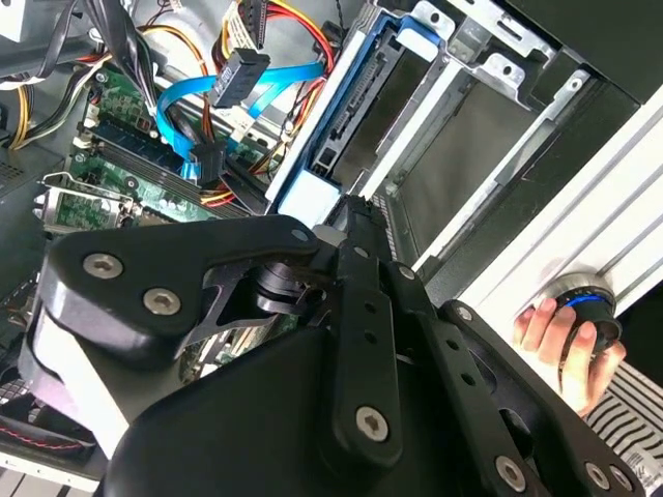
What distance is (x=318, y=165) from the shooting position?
0.19 metres

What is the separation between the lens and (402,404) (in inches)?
3.13

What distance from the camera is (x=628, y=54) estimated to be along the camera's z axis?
0.14 meters

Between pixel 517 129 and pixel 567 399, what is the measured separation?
30.6cm

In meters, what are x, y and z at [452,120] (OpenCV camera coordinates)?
(0.093, -0.095, 0.309)

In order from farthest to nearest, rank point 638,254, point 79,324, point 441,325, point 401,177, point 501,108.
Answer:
1. point 638,254
2. point 401,177
3. point 501,108
4. point 441,325
5. point 79,324

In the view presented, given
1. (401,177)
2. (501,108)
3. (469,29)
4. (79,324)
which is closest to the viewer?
(79,324)

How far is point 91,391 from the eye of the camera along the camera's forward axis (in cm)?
6.4

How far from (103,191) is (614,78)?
0.35m

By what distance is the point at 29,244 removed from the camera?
0.36 metres

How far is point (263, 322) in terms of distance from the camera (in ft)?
0.36

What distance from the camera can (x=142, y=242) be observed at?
0.267ft

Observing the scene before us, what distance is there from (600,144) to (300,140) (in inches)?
4.88

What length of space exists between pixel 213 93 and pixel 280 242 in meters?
0.07

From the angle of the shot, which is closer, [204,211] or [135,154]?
[135,154]

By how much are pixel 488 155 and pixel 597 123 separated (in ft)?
0.24

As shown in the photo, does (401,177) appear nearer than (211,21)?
No

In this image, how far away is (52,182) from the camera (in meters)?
0.32

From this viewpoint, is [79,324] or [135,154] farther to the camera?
[135,154]

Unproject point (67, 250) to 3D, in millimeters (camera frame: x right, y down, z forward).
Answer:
(-45, 1, 70)

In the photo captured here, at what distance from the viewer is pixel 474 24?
160 millimetres

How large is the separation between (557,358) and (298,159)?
0.32m

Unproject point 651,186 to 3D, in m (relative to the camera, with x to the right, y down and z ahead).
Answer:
(0.281, -0.052, 0.355)
